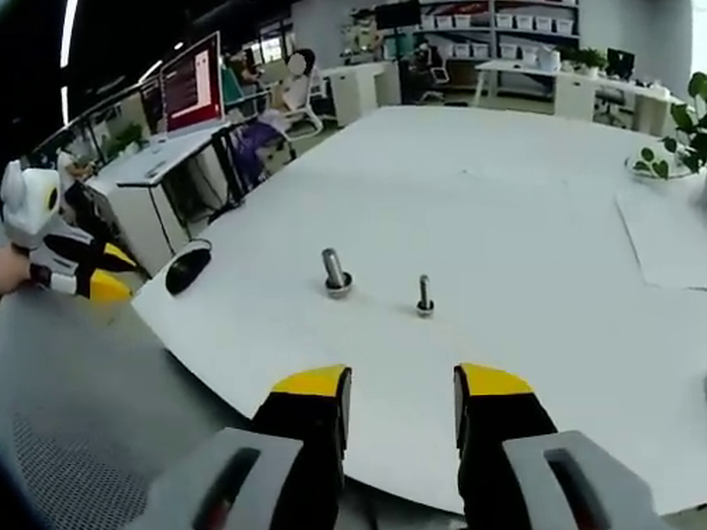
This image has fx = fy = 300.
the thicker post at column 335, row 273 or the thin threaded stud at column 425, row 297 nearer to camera the thin threaded stud
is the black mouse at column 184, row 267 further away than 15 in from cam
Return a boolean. true
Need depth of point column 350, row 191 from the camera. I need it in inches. 24 in
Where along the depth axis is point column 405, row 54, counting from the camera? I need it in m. 3.36 m
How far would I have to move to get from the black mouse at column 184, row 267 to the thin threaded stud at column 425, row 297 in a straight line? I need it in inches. 17 in
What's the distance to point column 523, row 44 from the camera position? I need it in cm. 330 cm
